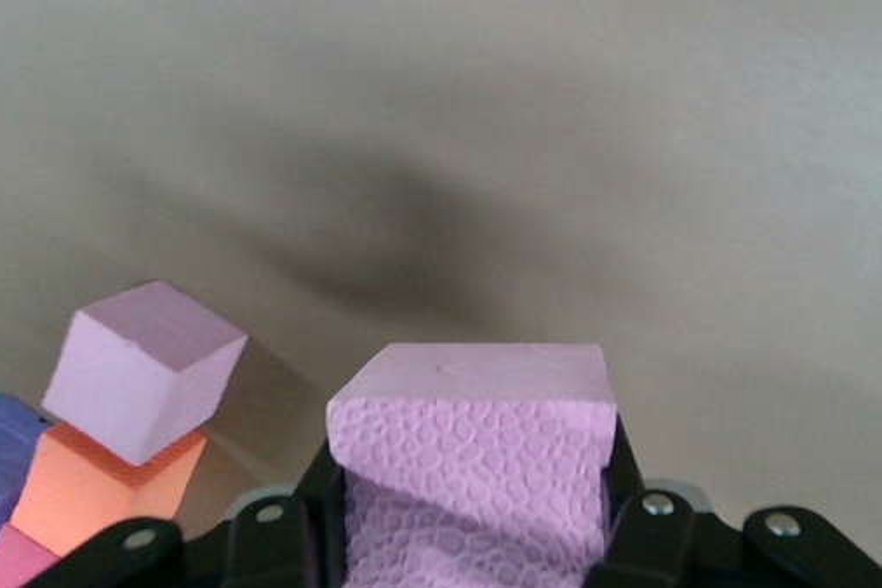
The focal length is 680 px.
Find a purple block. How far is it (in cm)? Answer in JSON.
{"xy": [147, 359], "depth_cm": 31.8}
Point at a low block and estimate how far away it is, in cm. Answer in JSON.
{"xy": [4, 430], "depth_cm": 39.4}
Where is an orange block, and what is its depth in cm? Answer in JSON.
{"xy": [80, 489], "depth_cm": 34.0}
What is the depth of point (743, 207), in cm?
32.1
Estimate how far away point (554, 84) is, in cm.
33.0
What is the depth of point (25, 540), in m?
0.352
